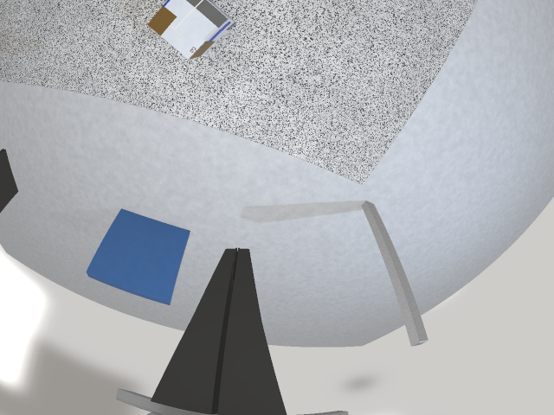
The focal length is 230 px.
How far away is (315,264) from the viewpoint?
2097 mm

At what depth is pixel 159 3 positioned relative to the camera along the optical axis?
0.19m

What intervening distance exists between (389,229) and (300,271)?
37.08 inches

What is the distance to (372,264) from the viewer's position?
216.8cm

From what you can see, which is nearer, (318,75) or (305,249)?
(318,75)

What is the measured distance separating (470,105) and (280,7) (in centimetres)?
161.8

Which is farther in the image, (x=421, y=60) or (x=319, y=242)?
(x=319, y=242)

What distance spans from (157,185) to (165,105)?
1328mm

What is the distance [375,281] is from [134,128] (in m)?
2.76

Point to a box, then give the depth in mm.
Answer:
(191, 25), 181 mm

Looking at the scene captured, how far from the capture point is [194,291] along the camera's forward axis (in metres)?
2.47

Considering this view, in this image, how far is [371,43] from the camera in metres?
0.24

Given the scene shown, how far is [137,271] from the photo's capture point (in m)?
1.30

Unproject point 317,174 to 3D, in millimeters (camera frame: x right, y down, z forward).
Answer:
(259, -214, 1432)

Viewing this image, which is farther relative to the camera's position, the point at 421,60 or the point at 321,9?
the point at 421,60

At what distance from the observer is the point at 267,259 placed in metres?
2.03

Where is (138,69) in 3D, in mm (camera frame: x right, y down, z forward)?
(-212, -210, 255)

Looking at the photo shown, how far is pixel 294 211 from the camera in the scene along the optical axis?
164.0 centimetres
